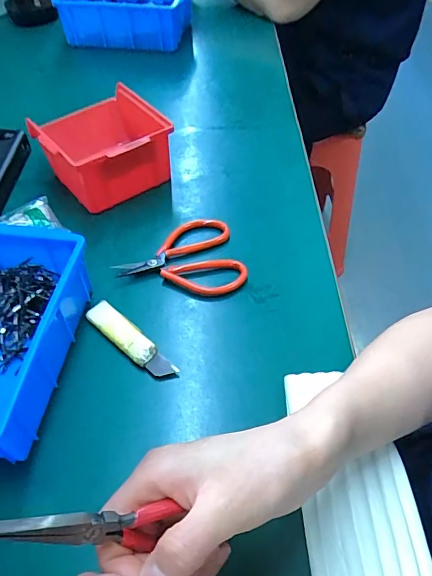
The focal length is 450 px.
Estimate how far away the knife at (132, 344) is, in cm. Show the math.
Edge pixels: (93, 306), (170, 377)
Actual size across the view ≈ 9.4 cm
Size in pixels = √((170 - 93)² + (377 - 306)²) = 105 px
Distance from the camera = focal length · actual size / size in pixels = 450 · 9.4 / 105 = 40.3 cm
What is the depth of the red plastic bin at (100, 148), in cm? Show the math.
Edge pixels: (54, 175), (170, 121)
Actual size across the view ≈ 14.8 cm
Size in pixels = √((170 - 54)² + (175 - 121)²) = 128 px
Distance from the camera = focal length · actual size / size in pixels = 450 · 14.8 / 128 = 52.0 cm
